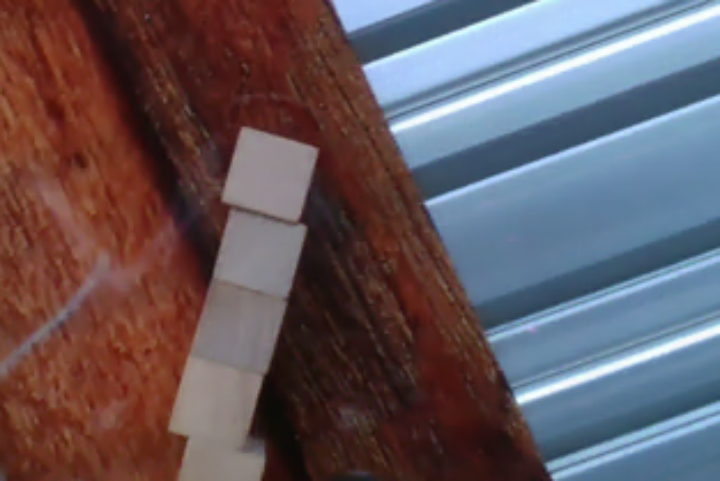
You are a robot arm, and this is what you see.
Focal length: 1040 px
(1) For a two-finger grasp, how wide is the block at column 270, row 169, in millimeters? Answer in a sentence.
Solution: The width across the block at column 270, row 169 works out to 20 millimeters.
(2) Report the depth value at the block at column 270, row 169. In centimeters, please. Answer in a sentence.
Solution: From the viewpoint of this photo, the block at column 270, row 169 is 25.5 centimeters away.
